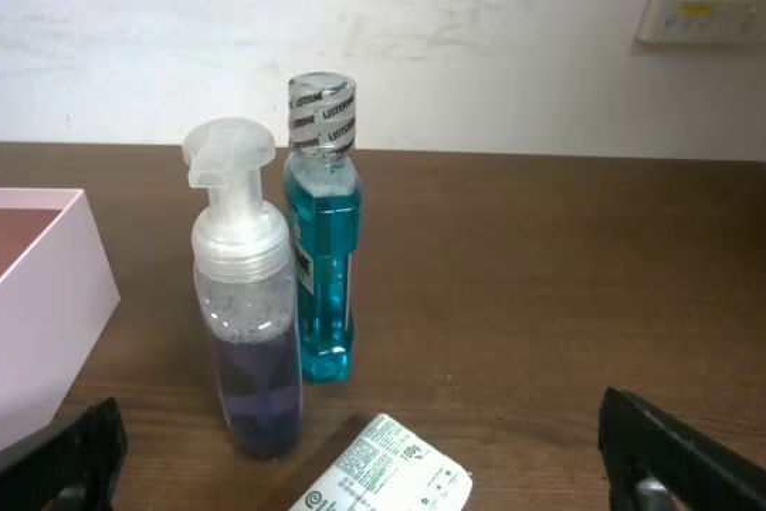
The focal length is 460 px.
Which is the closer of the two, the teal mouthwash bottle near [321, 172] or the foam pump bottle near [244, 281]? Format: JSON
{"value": "foam pump bottle"}
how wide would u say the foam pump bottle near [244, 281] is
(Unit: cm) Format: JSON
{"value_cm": 4}
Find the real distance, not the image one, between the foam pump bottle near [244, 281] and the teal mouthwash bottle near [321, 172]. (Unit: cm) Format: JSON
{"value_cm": 6}
